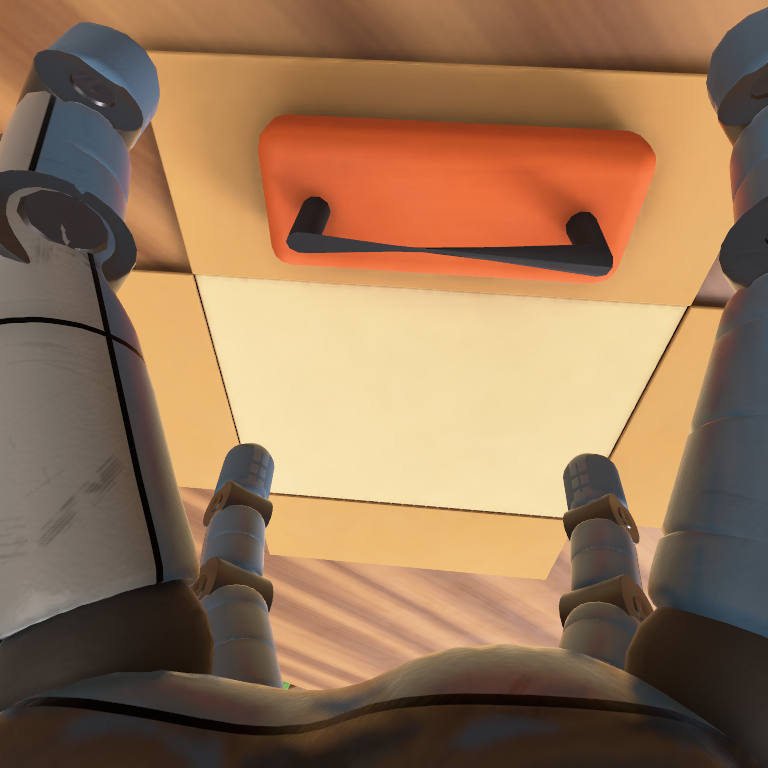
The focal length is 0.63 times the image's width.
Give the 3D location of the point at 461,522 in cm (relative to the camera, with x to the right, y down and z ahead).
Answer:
(5.4, 9.6, 34.0)

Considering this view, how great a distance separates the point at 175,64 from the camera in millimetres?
166

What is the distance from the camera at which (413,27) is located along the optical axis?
6.20 inches

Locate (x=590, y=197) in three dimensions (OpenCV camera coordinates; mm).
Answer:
(67, -60, 159)

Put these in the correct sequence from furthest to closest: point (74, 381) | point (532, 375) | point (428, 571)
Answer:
point (428, 571)
point (532, 375)
point (74, 381)

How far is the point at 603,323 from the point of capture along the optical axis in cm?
22.3

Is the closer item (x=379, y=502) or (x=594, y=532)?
(x=594, y=532)

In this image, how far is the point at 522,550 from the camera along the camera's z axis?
0.358 m

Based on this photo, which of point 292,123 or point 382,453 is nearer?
point 292,123

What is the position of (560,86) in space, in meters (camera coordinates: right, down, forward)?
(0.058, -0.097, 0.161)

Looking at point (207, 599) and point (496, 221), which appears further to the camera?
point (496, 221)

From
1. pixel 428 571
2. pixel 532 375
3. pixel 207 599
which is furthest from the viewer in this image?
pixel 428 571

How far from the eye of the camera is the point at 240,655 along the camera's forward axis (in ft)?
0.340

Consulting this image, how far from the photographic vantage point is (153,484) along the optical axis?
51mm

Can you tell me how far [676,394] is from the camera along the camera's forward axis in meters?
0.246

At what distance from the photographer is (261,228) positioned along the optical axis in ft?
0.670

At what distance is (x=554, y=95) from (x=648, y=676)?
0.570 ft

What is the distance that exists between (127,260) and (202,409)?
0.761 ft

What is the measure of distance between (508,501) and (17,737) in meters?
0.312

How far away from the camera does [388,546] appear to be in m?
0.371

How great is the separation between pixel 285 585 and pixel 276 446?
0.655 ft

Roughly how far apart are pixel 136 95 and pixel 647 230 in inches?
7.06

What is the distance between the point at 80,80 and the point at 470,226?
0.120 m
